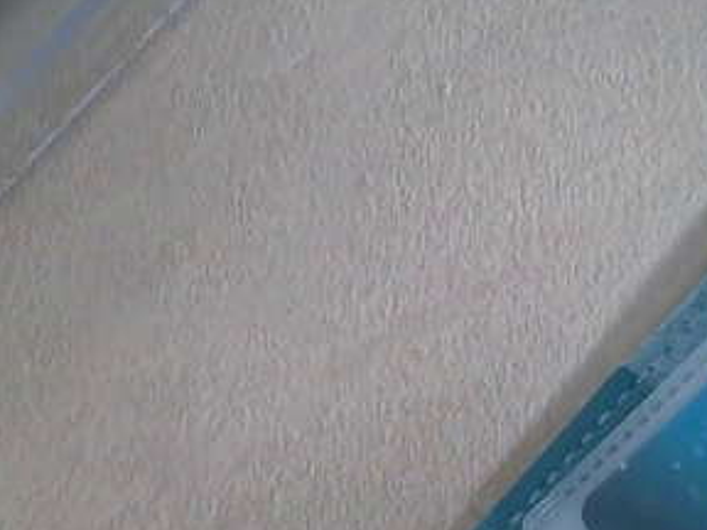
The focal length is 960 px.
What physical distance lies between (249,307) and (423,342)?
22mm

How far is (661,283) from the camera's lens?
115mm

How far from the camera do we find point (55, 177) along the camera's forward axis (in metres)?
0.124

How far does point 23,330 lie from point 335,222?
0.042 metres

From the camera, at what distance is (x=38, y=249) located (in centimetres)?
12.3

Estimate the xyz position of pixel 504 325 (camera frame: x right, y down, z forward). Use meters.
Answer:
(0.018, 0.007, 0.116)

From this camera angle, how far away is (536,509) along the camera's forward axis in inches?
4.26

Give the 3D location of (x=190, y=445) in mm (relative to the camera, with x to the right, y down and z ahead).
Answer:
(-20, 22, 116)

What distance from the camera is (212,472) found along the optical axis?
4.51 inches

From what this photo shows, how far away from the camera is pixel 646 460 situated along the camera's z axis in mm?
104

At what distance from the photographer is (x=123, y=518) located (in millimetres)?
114

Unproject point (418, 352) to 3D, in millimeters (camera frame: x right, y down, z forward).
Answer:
(8, 11, 116)

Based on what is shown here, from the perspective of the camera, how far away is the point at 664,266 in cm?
11.6

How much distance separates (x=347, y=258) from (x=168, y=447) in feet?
0.105

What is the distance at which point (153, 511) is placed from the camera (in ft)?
0.375

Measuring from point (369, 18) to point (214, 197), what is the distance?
3.0 cm

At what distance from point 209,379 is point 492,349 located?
0.034 m

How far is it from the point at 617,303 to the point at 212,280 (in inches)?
1.91
